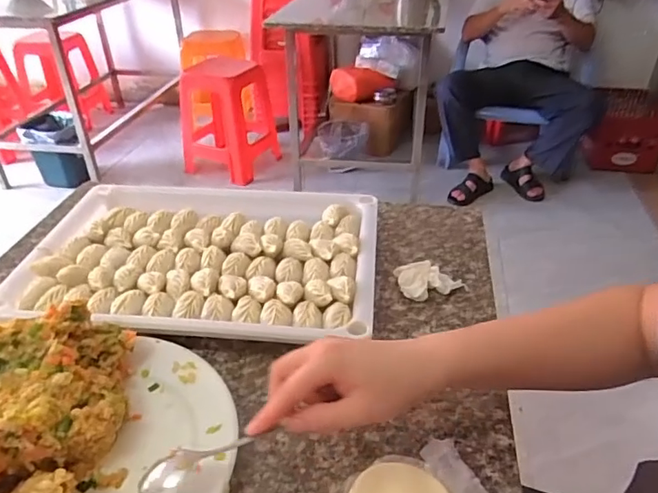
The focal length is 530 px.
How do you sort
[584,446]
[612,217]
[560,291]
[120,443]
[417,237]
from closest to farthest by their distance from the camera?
1. [120,443]
2. [417,237]
3. [584,446]
4. [560,291]
5. [612,217]

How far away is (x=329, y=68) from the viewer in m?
2.642

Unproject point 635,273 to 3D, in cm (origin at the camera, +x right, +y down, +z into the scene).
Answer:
(108.6, 9.5, 186.7)

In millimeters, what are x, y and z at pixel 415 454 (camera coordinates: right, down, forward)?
(71, 170, 425)

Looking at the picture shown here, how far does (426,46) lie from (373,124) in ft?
1.755

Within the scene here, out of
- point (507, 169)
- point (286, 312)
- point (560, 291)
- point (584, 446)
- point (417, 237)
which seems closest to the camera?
point (286, 312)

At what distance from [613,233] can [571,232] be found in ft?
0.493

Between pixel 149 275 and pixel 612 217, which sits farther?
pixel 612 217

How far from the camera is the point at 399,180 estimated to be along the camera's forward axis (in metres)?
2.550

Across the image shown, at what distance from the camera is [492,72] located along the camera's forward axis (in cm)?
230.9

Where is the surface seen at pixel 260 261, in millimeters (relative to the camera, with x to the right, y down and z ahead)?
(-75, 17, 572)

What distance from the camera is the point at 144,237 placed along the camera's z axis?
23.88 inches

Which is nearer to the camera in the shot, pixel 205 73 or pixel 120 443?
pixel 120 443

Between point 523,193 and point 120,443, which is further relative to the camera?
point 523,193

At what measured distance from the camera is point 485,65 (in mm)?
2322

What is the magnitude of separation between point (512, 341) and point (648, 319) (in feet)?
0.381

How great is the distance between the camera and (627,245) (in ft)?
6.297

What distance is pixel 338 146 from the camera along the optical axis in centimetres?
234.5

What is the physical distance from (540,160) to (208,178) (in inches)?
58.69

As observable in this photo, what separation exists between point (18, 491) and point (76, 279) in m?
0.238

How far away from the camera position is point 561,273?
6.028 ft

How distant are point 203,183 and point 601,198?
70.51 inches

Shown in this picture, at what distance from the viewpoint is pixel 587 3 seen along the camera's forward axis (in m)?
2.335
